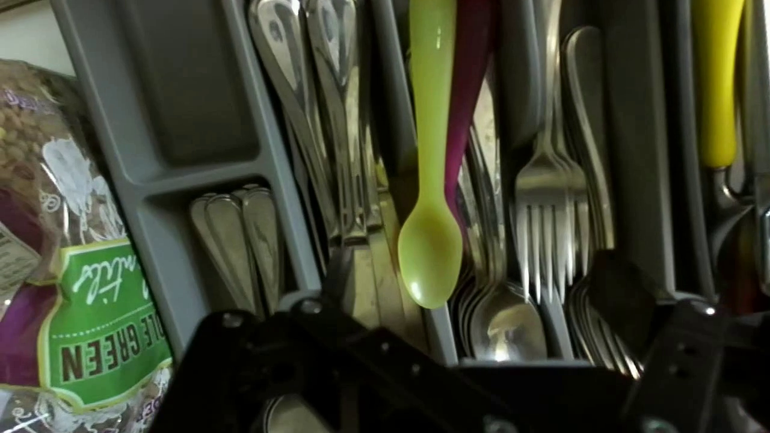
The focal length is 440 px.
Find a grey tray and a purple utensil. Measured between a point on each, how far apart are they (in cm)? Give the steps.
Grey tray: pixel (164, 59), depth ≈ 22.0 cm
Purple utensil: pixel (477, 23), depth ≈ 20.9 cm
Gap in the image plane ≈ 15.4 cm
Depth gap = 22.0 - 20.9 = 1.1 cm
Distance = sqrt(gap in the image plane^2 + depth gap^2) = sqrt(15.4^2 + 1.1^2) = 15.4 cm
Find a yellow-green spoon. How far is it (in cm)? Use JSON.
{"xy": [429, 238], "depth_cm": 22.2}
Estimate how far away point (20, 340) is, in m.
0.163
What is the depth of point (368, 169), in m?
0.221
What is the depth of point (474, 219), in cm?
23.0
